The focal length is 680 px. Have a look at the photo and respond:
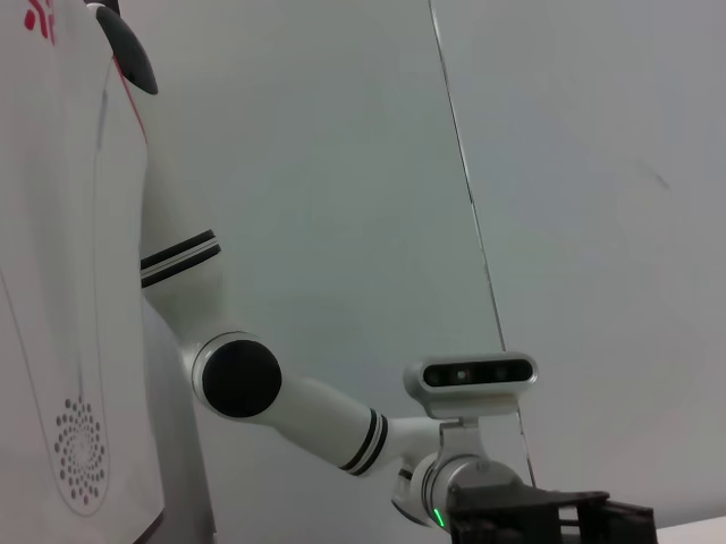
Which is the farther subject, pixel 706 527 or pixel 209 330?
pixel 706 527

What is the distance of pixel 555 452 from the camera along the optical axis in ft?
2.672

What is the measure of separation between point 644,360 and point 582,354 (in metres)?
0.074

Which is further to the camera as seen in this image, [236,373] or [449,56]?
[449,56]

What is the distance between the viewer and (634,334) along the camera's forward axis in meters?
0.827

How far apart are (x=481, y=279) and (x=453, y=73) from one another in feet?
0.849

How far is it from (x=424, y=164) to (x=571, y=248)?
0.205 m

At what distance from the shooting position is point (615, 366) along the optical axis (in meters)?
0.824

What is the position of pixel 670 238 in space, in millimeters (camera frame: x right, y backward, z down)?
(363, -837, -43)

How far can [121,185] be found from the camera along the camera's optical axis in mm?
382

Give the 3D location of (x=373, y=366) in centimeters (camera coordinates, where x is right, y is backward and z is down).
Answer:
(0.4, -82.2, 11.2)

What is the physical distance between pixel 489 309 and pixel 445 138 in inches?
8.55

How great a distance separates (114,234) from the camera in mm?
359

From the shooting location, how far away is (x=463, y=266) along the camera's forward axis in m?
0.833

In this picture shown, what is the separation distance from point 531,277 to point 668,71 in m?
0.307

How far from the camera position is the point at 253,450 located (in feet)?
2.711

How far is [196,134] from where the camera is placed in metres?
0.844

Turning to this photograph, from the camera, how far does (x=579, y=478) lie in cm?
81.1

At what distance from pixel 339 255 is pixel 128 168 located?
44.9cm

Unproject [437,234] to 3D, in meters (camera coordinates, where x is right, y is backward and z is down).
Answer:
(0.081, -0.836, -0.048)

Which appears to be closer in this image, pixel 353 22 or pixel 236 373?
pixel 236 373
